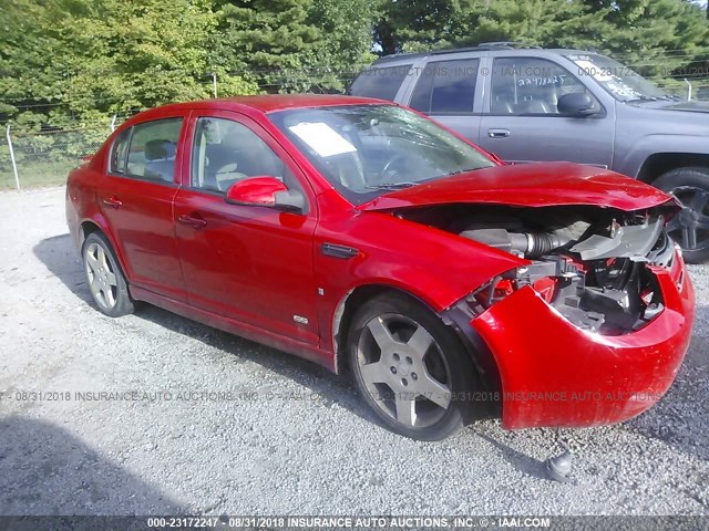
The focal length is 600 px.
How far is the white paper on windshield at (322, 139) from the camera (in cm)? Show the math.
Edges: (289, 127), (356, 150)
Actual span ≈ 40.5 cm
Span in the image = sqrt((356 - 289)^2 + (150 - 127)^2) = 71 px
Distance = focal length * actual span / span in the image = 600 * 40.5 / 71 = 342.3 cm
